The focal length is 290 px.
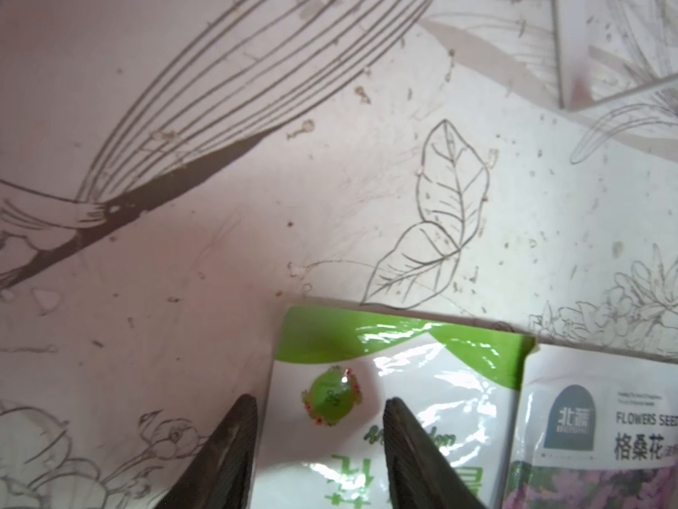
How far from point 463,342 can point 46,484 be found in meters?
0.138

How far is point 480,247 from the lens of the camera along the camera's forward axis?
11.0cm

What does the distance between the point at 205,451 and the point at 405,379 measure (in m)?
0.066

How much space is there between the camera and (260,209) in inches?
3.46

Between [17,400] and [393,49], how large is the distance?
5.83 inches

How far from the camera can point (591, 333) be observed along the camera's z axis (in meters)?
0.129

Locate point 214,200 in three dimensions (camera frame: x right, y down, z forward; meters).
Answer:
(-0.037, -0.015, 0.084)

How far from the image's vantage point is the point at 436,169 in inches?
4.01

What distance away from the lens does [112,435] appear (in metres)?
0.084

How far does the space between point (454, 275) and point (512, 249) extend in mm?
26

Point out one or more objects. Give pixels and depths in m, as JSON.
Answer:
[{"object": "green-and-white seed bag", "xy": [396, 380], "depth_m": 0.104}]

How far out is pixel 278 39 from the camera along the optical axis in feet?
0.275

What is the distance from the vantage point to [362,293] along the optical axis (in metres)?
0.100

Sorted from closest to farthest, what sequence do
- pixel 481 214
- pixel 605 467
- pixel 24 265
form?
pixel 24 265
pixel 481 214
pixel 605 467

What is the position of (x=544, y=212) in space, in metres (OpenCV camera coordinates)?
(0.078, -0.015, 0.115)

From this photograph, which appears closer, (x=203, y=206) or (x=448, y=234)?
(x=203, y=206)

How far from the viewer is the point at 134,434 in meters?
0.086

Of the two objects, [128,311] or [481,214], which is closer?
[128,311]
